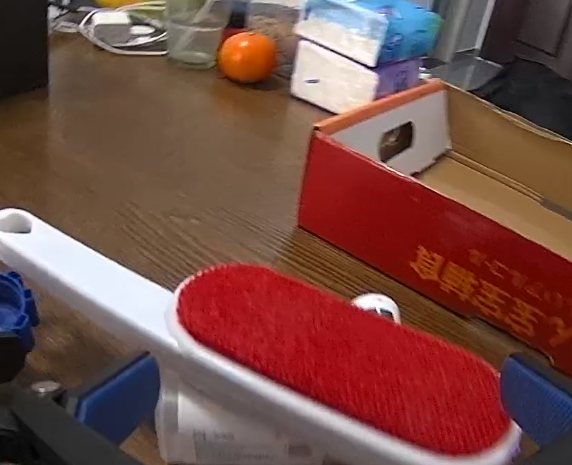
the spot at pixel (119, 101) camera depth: 49 cm
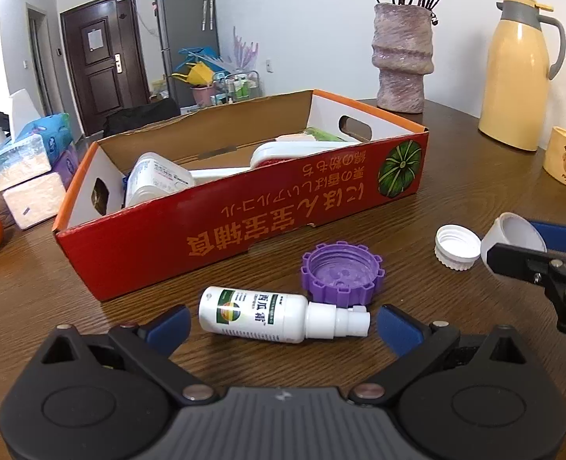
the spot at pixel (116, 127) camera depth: 141 cm
